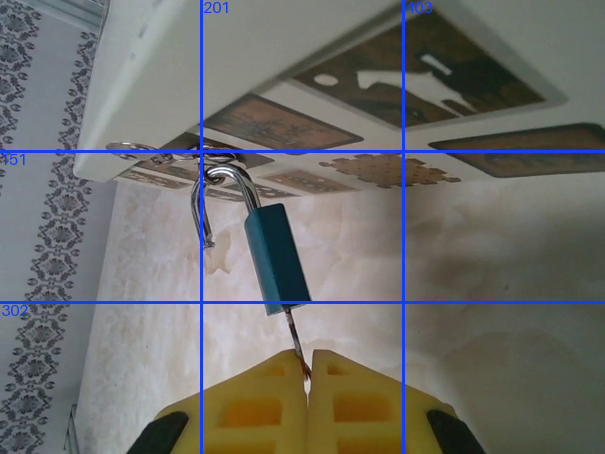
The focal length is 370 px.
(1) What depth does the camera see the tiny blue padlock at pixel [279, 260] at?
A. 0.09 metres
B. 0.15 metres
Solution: A. 0.09 metres
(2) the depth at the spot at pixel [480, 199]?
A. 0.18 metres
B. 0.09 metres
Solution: B. 0.09 metres
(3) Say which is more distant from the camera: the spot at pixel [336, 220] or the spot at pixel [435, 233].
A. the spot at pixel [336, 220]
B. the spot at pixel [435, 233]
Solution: A. the spot at pixel [336, 220]
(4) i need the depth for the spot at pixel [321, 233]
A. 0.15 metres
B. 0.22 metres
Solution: A. 0.15 metres
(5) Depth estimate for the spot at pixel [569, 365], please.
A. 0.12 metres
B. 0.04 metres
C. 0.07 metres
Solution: C. 0.07 metres
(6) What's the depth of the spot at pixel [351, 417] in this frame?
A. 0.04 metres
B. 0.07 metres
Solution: B. 0.07 metres
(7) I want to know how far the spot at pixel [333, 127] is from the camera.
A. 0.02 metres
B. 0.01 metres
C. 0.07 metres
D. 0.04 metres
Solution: C. 0.07 metres
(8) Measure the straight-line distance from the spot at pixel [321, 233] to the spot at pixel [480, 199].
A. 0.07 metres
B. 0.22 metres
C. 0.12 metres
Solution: A. 0.07 metres
